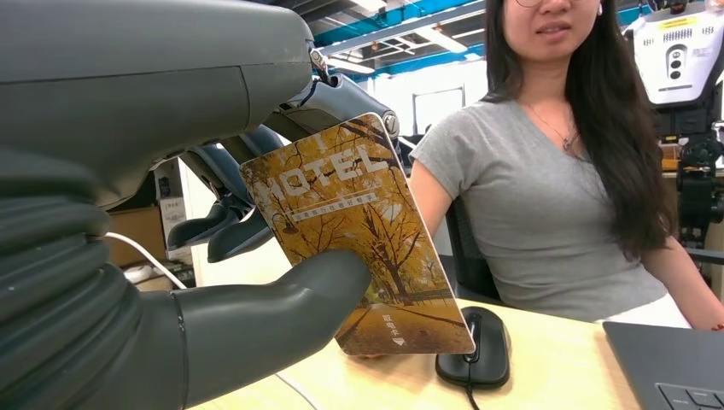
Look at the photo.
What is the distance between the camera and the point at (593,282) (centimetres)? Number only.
62.2
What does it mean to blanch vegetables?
Boil briefly, then cool in ice water
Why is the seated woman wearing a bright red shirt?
Her shirt is grey, not red.
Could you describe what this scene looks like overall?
A dark robotic hand holds up a card with a picture of autumn trees in front of a light wooden desk. A woman with long dark hair sits behind the desk, which has a computer mouse and part of a laptop on it. The background looks like a bright indoor workspace with some robotic equipment.
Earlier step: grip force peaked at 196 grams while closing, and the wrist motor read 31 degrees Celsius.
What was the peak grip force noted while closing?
The peak grip force was 196 grams.
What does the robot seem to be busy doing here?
Holding or handing over a card
